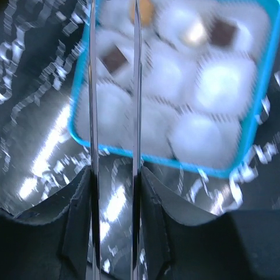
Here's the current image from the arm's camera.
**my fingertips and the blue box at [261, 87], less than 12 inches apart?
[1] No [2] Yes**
2

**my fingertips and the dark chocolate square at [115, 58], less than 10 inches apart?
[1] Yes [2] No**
1

